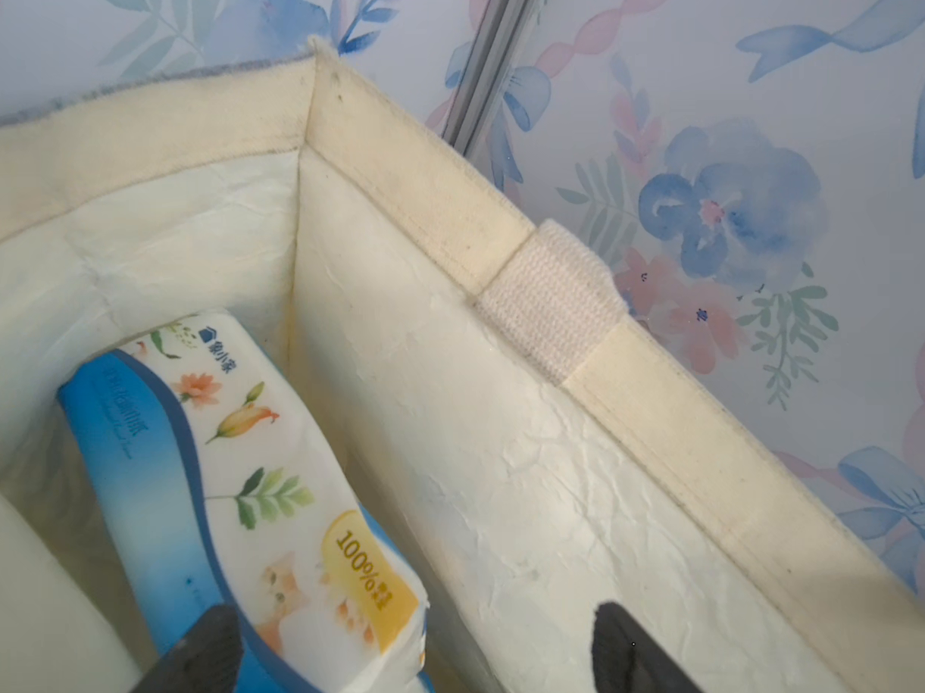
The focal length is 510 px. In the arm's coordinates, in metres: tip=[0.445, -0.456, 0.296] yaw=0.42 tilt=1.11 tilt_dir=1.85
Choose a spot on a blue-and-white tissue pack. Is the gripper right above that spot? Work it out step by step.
Blue-and-white tissue pack: at (251, 485)
Going straight down, the gripper lands at: (372, 649)
Offset right in the picture ≈ -0.036 m
Offset up in the picture ≈ 0.039 m
Picture right, in the arm's axes = (cos(yaw), sin(yaw)) = (cos(0.42), sin(0.42)) = (0.913, 0.408)
Picture up, in the arm's axes = (-sin(yaw), cos(yaw)) = (-0.408, 0.913)
Move = offset right * picture right + offset up * picture up = -0.036 * (0.913, 0.408) + 0.039 * (-0.408, 0.913) = (-0.049, 0.021) m
New position = tip + move = (0.445, -0.456) + (-0.049, 0.021) = (0.396, -0.435) m
Distance to move = sqrt((-0.049)^2 + 0.021^2) = 0.053 m
Lined up (within 0.02 m)? 0.053 >= 0.02, so no
